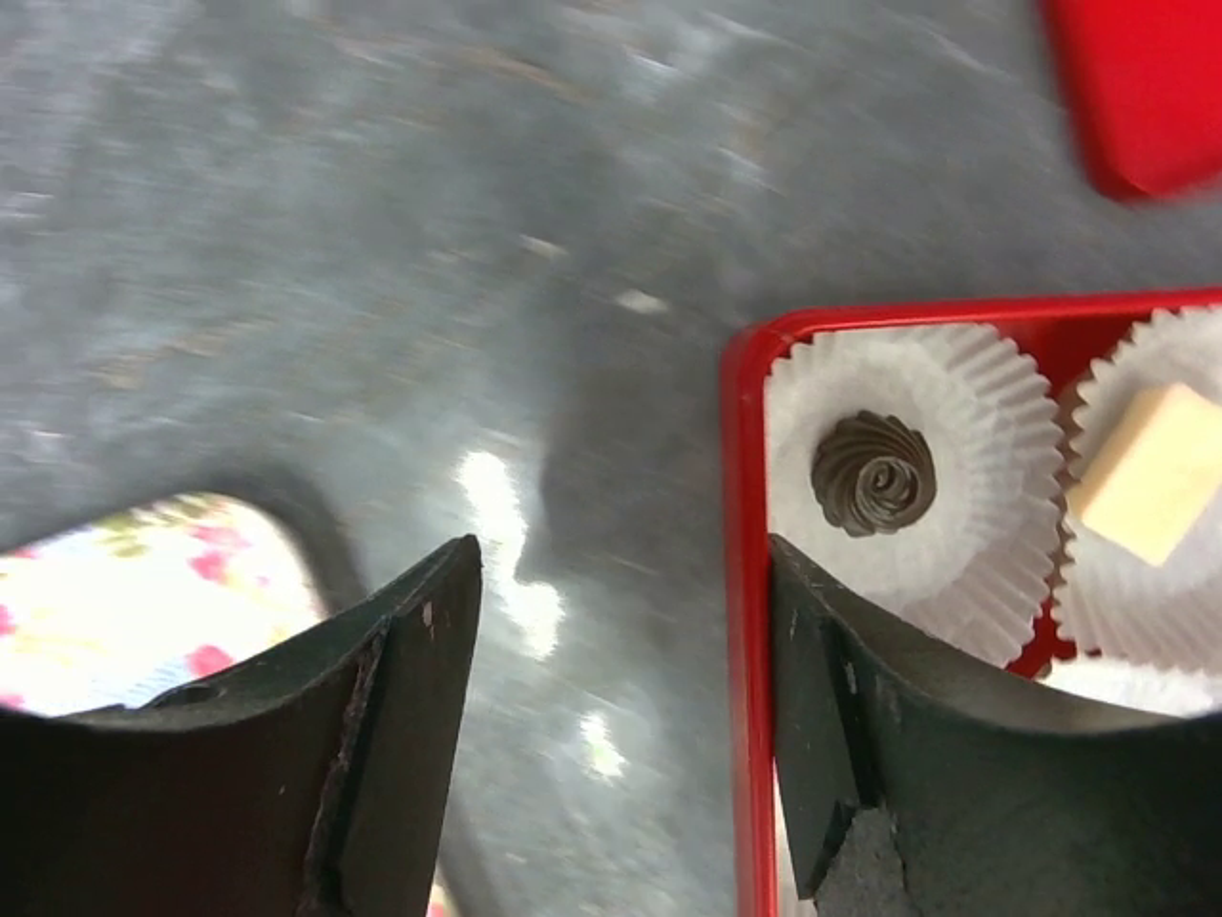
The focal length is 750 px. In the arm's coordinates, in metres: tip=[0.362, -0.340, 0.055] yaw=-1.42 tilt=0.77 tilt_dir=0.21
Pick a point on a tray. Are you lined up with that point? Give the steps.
Tray: at (1062, 333)
Where the gripper would land if lowered vertically: (625, 517)
Gap right in the picture ≈ 0.100 m
Gap up in the picture ≈ 0.045 m
Picture right, in the arm's axes = (cos(yaw), sin(yaw)) = (cos(-1.42), sin(-1.42)) = (0.150, -0.989)
Picture up, in the arm's axes = (-sin(yaw), cos(yaw)) = (0.989, 0.150)
Move = gap right × picture right + gap up × picture up = 0.100 × (0.150, -0.989) + 0.045 × (0.989, 0.150) = (0.060, -0.092) m
Goal = tip + move = (0.362, -0.340) + (0.060, -0.092) = (0.422, -0.432) m
Distance to move = √(0.060² + (-0.092)²) = 0.110 m
Lined up (within 0.02 m)? 0.110 ≥ 0.02, so no
